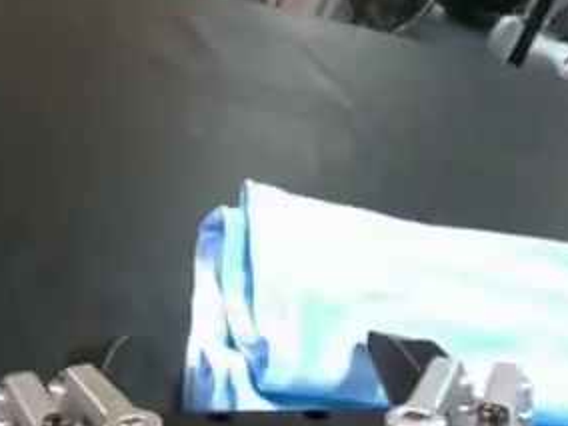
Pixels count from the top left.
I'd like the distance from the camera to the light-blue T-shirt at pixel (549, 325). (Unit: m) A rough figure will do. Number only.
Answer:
0.29
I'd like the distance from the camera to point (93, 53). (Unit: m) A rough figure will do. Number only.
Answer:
0.41
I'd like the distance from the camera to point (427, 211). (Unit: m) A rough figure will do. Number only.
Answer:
0.36
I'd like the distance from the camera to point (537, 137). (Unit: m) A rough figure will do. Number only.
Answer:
0.49
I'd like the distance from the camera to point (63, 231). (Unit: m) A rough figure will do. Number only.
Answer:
0.27
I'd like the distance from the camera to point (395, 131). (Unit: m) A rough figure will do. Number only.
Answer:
0.43
